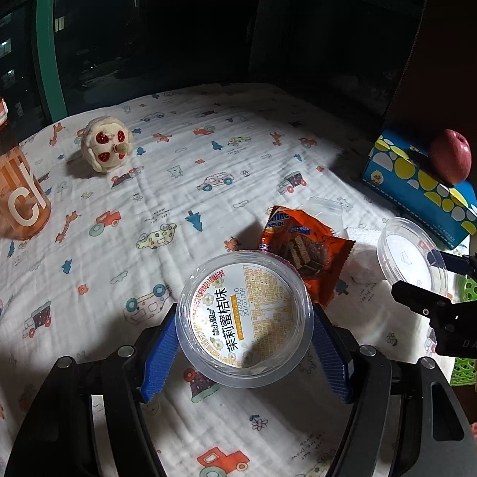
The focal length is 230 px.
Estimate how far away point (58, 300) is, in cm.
17.7
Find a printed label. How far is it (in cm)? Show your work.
Position in the image: (241, 317)
Edge pixels: (197, 340), (288, 287)
Apparent size = √((288 − 197)² + (340 − 287)²) = 105 px
True size ≈ 5.4 cm
Distance = focal length × true size ÷ apparent size = 230 × 5.4 ÷ 105 = 11.8 cm
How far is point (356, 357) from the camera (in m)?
0.07
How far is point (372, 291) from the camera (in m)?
0.22
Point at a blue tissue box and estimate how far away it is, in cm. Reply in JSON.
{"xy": [394, 181], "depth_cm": 28.8}
